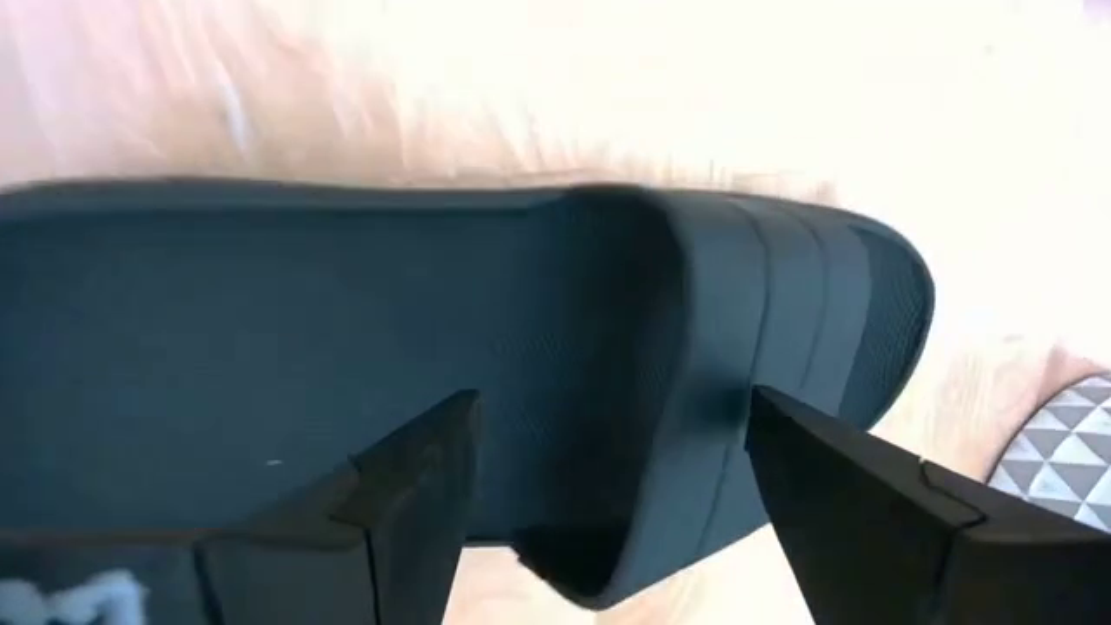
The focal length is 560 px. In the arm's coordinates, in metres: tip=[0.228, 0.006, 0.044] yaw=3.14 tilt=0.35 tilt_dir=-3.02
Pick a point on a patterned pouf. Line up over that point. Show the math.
Patterned pouf: pixel (1054, 466)
Where the gripper would land: (546, 342)
Error right in the picture ≈ 0.224 m
Error up in the picture ≈ -0.083 m
Picture right, in the arm's axes = (cos(yaw), sin(yaw)) = (cos(3.14), sin(3.14)) = (-1.000, 0.002)
Picture up, in the arm's axes = (-sin(yaw), cos(yaw)) = (-0.002, -1.000)
Move = error right × picture right + error up × picture up = 0.224 × (-1.000, 0.002) + (-0.083) × (-0.002, -1.000) = (-0.224, 0.083) m
Goal = tip + move = (0.228, 0.006) + (-0.224, 0.083) = (0.004, 0.089) m
Length of the move = √((-0.224)² + 0.083²) = 0.239 m
Already lined up (within 0.02 m)? 0.239 ≥ 0.02, so no
